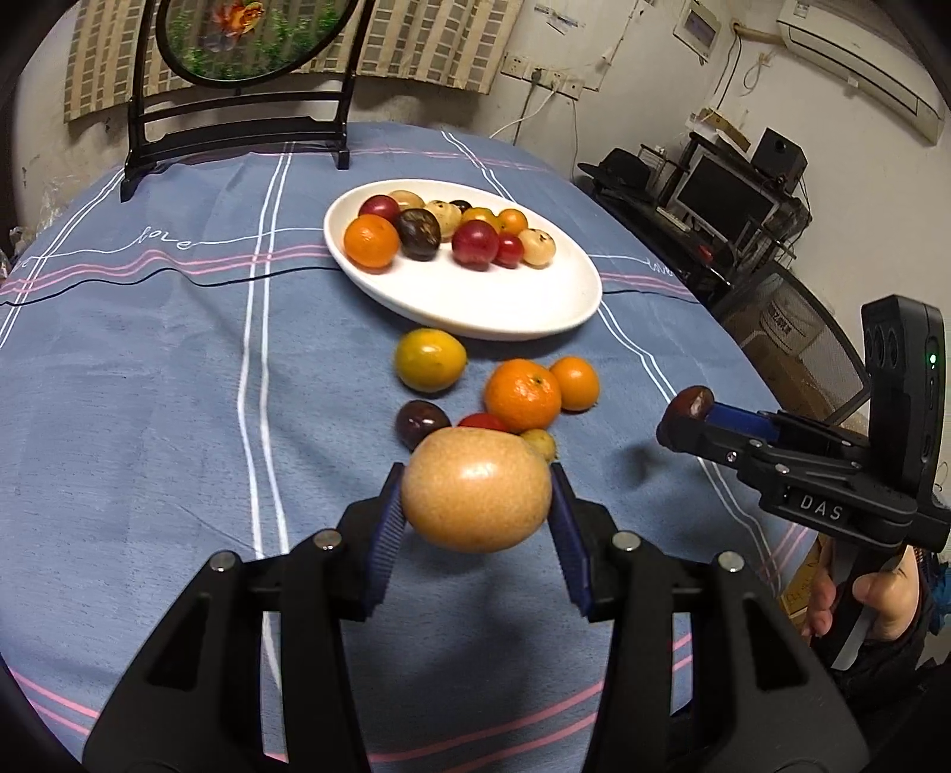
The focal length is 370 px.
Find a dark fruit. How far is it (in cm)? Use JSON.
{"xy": [689, 405], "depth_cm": 17.0}
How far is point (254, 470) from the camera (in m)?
0.15
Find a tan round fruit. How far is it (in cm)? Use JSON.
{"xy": [476, 491], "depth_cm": 9.4}
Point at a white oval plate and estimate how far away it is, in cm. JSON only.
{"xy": [476, 298], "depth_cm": 29.4}
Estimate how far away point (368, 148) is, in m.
0.49
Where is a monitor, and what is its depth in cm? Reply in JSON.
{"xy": [724, 197], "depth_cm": 110.1}
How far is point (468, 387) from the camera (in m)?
0.23
